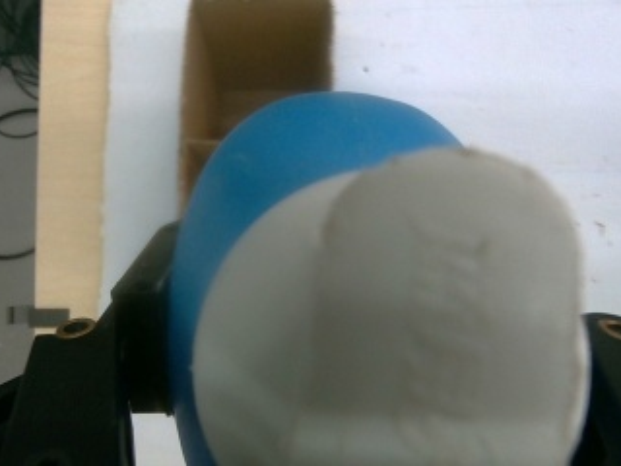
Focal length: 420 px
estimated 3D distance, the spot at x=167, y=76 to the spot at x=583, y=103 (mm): 439
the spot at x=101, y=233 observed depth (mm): 432
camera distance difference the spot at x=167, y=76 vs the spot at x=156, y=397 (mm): 357
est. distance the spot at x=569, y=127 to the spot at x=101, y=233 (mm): 504
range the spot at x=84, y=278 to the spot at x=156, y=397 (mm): 413
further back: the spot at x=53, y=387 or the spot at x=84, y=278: spot at x=84, y=278
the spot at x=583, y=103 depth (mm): 460
